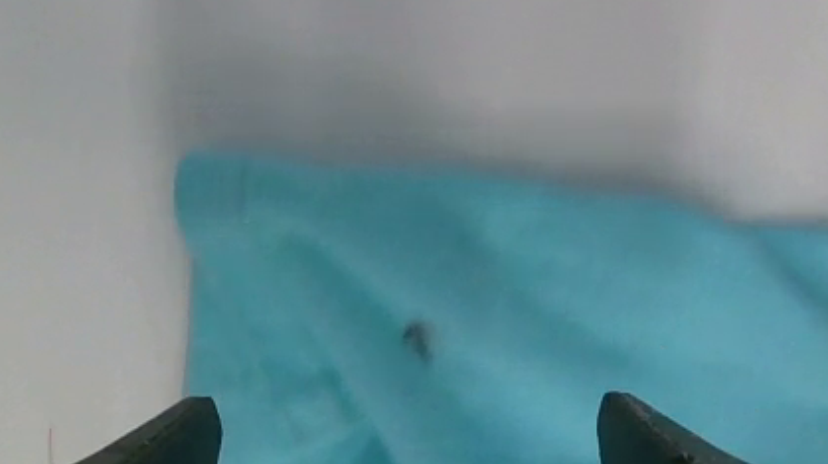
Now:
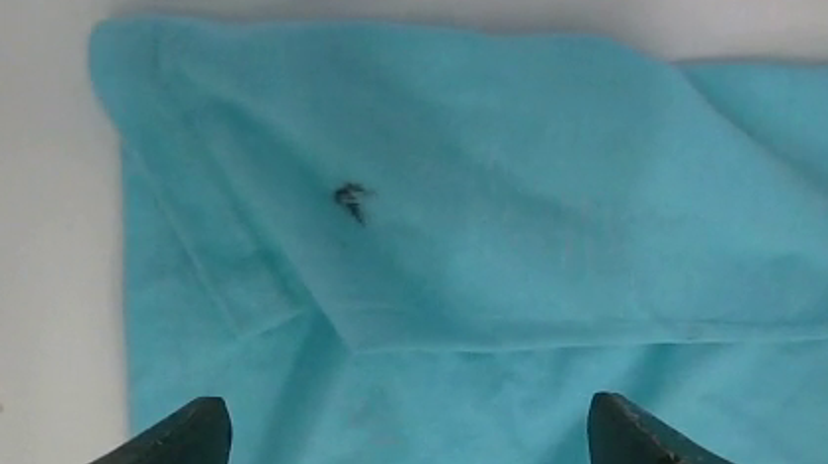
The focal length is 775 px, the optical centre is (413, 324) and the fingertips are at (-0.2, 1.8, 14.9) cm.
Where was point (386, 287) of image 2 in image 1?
[446, 423]
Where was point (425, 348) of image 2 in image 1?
out of view
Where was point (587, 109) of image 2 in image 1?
[651, 264]
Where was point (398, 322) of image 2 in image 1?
[455, 457]
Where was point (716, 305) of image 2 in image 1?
[765, 452]
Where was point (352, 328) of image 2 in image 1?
[412, 463]
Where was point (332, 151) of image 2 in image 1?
[403, 291]
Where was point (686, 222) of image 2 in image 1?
[739, 373]
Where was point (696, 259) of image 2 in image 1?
[747, 409]
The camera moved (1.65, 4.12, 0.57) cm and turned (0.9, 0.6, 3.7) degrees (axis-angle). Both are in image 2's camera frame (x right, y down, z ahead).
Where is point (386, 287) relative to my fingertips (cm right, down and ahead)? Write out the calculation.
In image 1: (446, 423)
Lens distortion: small
With the camera's turn undone = (446, 423) rotated by (-0.9, -0.6, -3.7) degrees = (445, 433)
Shift in y = 433 - 287 = 146 px
Pixels from centre = 433 - 324 = 109 px
Depth = (focal length * move down - pixels from centre * move ahead) / shift = (775 * 4.12 - 109 * 0.57) / 146 = (3193 - 62.13) / 146 = 3130.87 / 146 = 21.4 cm
Right of the camera = (x - centre x) * depth / focal length = (386 - 413) * 21.4 / 775 = -0.7 cm
Down from the camera = (y - centre y) * depth / focal length = (287 - 324) * 21.4 / 775 = -1.0 cm
From the fingertips = (right, down, depth) - fingertips = (-0.7, -1.0, 21.4) - (-0.2, 1.8, 14.9) = (-0.5, -2.8, 6.5) cm
Would the fingertips close on that exact spot? no
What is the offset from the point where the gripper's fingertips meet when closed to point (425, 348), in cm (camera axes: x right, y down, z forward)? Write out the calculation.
In image 1: out of view, so can't triangulate
Estimated depth ~ 21.6 cm
Right of the camera = (x - centre x) * depth / focal length = (425 - 413) * 21.6 / 775 = 0.3 cm
Down from the camera = (y - centre y) * depth / focal length = (348 - 324) * 21.6 / 775 = 0.7 cm
From the fingertips = (right, down, depth) - fingertips = (0.3, 0.7, 21.6) - (-0.2, 1.8, 14.9) = (0.5, -1.1, 6.7) cm
Would the fingertips close on that exact spot? no
